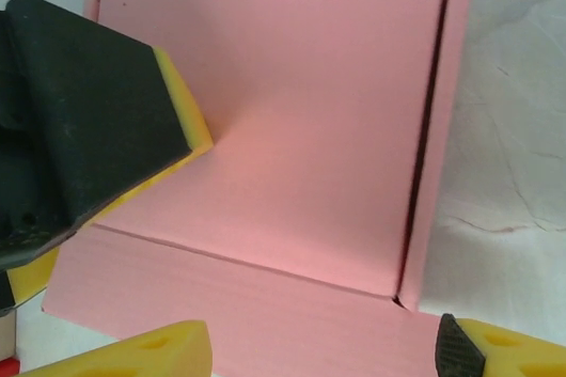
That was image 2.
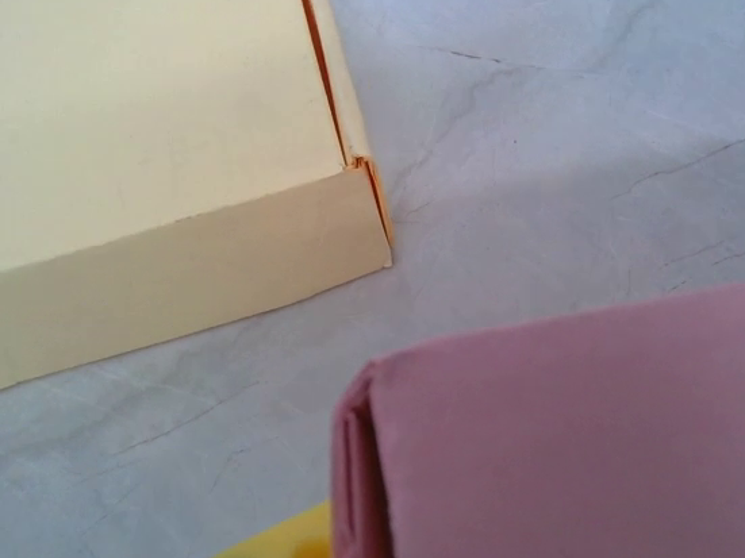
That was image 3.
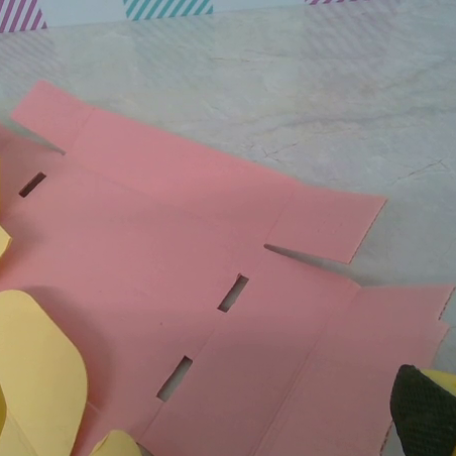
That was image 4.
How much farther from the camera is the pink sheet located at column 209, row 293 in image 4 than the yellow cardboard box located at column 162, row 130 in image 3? 6.4 cm
